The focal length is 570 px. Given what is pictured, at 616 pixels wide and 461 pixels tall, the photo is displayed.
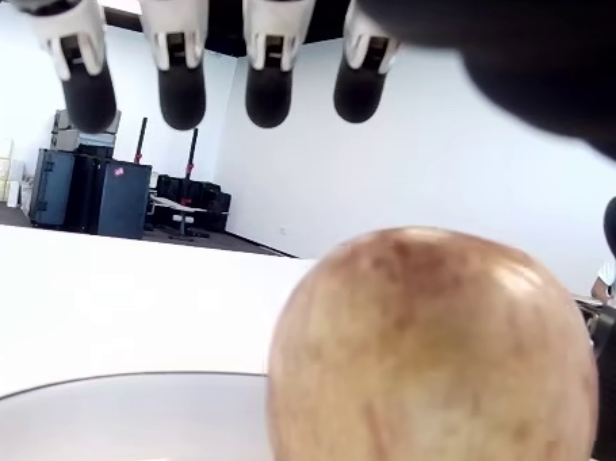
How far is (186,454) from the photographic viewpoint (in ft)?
0.434

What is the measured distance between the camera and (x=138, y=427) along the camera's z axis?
130 mm

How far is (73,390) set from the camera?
0.124 meters

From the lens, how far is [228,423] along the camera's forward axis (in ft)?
0.483

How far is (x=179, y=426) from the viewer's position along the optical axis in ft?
0.452

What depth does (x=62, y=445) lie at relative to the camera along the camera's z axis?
0.366 ft

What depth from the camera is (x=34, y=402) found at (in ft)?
0.372

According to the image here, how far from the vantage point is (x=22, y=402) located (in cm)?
11.1
